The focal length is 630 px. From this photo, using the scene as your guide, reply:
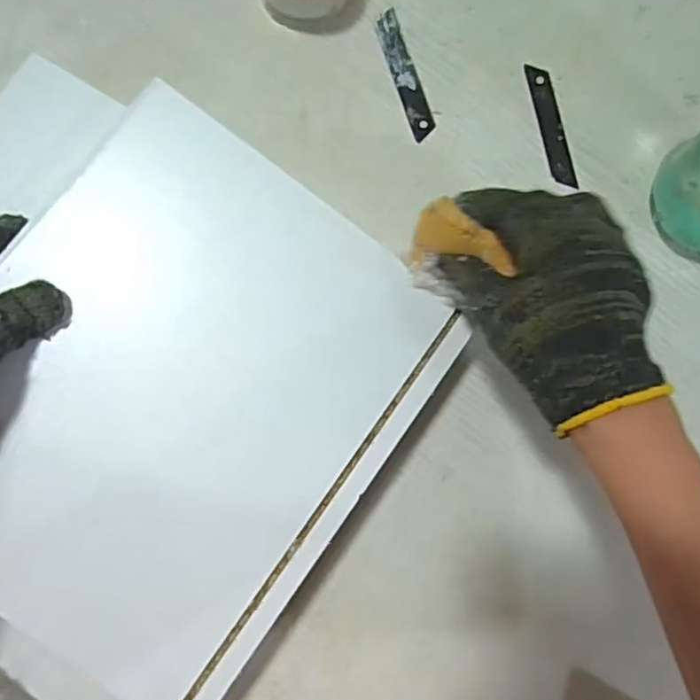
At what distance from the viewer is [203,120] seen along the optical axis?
354 millimetres

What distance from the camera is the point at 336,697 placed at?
390mm

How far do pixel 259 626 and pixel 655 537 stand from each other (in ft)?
0.667

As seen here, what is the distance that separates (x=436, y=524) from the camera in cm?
40.4

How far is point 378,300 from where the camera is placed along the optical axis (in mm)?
363

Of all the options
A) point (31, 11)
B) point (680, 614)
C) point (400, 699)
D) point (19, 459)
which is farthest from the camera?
point (31, 11)

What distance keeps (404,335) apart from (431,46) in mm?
226

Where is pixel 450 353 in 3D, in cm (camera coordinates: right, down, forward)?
(5.8, 0.2, 36.5)

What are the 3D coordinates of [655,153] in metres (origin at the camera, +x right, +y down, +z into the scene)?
(0.216, -0.139, 0.445)

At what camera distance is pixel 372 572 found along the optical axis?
1.310 feet

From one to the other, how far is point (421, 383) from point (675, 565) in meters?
0.151

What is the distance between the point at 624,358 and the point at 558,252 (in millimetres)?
57

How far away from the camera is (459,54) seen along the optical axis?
1.471ft

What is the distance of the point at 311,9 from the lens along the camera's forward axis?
0.422 metres

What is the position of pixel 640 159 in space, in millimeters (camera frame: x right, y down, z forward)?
(206, -136, 447)

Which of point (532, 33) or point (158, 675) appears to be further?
point (532, 33)

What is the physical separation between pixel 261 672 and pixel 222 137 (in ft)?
1.050

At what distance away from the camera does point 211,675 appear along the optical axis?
0.334 m

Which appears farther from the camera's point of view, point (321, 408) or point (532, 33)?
point (532, 33)

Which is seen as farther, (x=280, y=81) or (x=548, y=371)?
(x=280, y=81)

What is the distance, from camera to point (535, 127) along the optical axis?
445 mm

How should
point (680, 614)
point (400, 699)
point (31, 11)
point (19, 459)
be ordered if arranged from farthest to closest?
point (31, 11)
point (400, 699)
point (19, 459)
point (680, 614)
